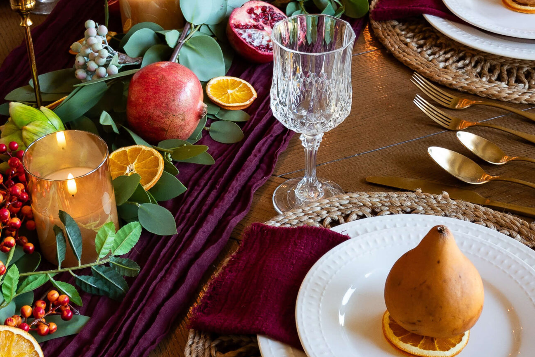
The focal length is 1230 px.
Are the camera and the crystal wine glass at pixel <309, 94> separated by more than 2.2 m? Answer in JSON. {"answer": false}
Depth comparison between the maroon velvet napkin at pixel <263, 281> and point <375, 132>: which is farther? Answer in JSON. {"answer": "point <375, 132>"}
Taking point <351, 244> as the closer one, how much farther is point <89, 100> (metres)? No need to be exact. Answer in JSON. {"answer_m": 0.17}
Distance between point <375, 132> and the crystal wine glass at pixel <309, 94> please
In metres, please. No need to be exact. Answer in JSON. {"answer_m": 0.16}
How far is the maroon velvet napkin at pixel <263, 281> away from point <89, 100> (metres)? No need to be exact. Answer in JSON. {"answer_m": 0.29}
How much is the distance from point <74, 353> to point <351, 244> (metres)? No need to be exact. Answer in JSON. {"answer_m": 0.25}
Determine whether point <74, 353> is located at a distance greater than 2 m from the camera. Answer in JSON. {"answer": false}
